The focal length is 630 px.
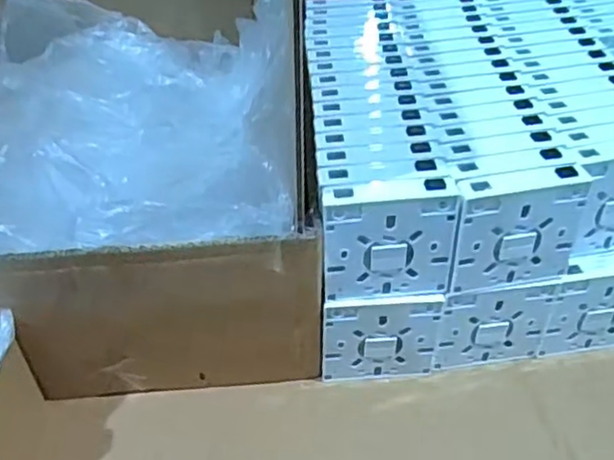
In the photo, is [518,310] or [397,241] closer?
[397,241]

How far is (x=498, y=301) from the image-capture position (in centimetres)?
46.4

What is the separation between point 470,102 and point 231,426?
30.2 centimetres

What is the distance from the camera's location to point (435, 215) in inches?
15.77

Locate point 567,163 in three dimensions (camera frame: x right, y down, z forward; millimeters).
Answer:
(171, -44, 413)

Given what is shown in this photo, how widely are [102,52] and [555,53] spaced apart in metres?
0.39

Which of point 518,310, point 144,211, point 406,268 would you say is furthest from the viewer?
point 518,310

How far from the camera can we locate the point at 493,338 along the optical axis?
0.49 meters

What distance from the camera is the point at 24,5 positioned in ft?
1.81

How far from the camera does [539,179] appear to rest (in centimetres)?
40.4

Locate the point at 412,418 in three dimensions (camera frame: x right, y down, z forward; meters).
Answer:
(0.077, 0.138, 0.461)

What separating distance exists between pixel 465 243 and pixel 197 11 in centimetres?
34.8

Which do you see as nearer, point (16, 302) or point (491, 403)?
point (16, 302)

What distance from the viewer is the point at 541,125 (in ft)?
1.47

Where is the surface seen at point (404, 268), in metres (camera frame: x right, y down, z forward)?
(0.066, 0.026, 0.429)

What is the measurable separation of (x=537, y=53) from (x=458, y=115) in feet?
0.42

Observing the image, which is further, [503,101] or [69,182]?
[503,101]

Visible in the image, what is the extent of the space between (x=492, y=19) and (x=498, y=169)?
0.23 metres

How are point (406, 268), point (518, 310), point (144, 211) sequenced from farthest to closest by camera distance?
1. point (518, 310)
2. point (406, 268)
3. point (144, 211)

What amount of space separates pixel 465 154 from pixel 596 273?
14.0 cm

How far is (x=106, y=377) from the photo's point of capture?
0.47 metres

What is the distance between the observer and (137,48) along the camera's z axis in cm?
55.8

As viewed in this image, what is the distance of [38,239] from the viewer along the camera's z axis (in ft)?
1.31
